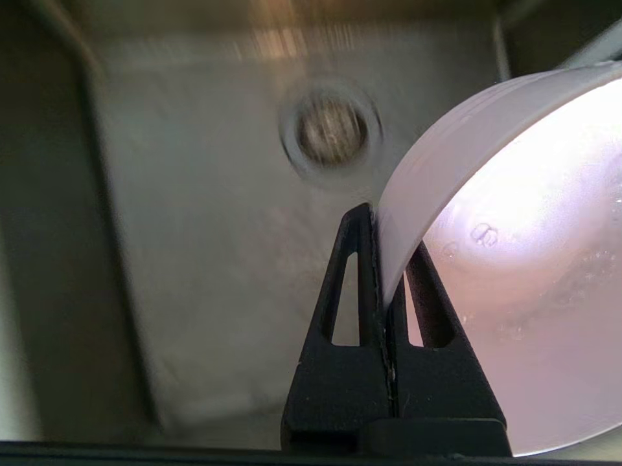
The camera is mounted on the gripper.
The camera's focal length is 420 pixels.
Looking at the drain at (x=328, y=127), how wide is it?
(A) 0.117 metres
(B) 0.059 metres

(A)

